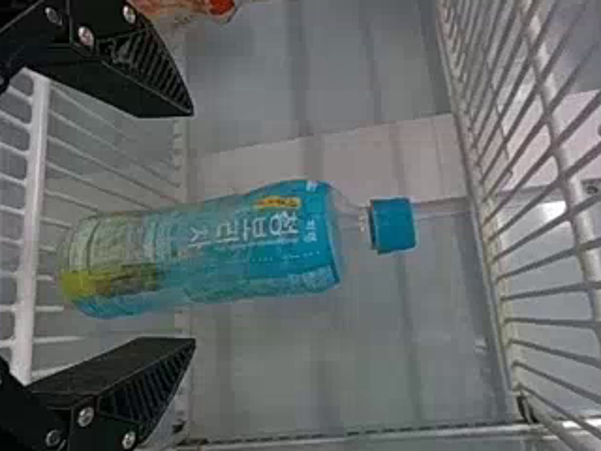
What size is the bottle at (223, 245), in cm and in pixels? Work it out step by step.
Real size ≈ 20.0 cm
Edge pixels: (61, 266), (411, 223)
Size in the image = √((411 - 61)² + (266 - 223)²) = 353 px
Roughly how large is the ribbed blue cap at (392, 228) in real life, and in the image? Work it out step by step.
Real size ≈ 2.8 cm
Edge pixels: (390, 200), (395, 251)
Size in the image = √((395 - 390)² + (251 - 200)²) = 51 px
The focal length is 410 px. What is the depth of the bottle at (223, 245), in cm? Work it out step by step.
Depth = focal length × real size / size in the image = 410 × 20.0 / 353 = 23.2 cm
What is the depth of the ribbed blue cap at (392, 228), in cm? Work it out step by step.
Depth = focal length × real size / size in the image = 410 × 2.8 / 51 = 22.5 cm
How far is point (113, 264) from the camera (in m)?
0.23
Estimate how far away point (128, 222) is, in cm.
23.5
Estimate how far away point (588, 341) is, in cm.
33.4
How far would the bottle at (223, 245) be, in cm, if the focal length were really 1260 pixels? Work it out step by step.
Depth = focal length × real size / size in the image = 1260 × 20.0 / 353 = 71.4 cm
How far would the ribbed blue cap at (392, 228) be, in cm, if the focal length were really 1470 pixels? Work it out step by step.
Depth = focal length × real size / size in the image = 1470 × 2.8 / 51 = 80.7 cm
